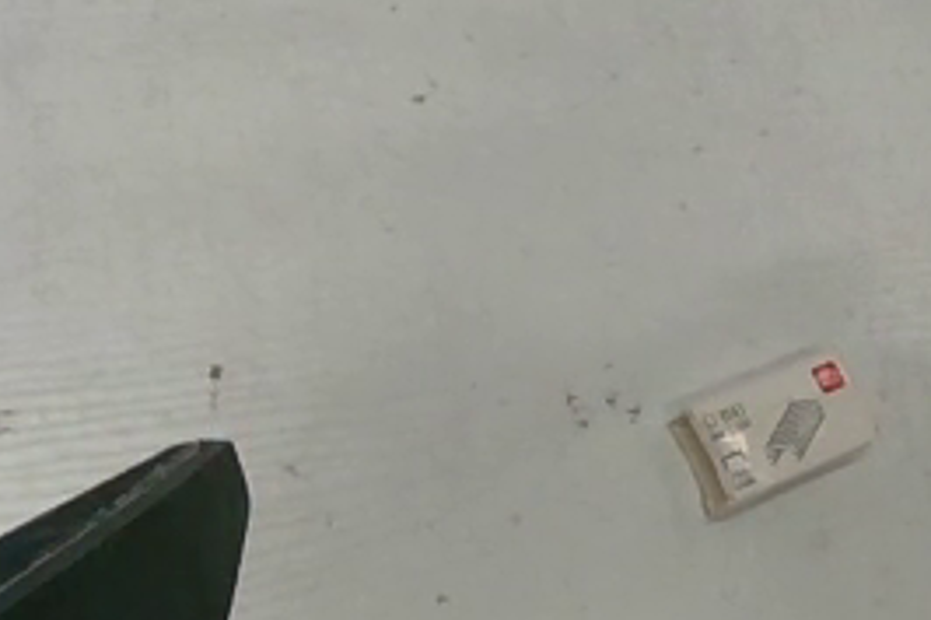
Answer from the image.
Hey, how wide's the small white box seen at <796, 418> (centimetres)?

Something like 3.3 centimetres.

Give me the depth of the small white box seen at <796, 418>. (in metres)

That's 0.387 metres.

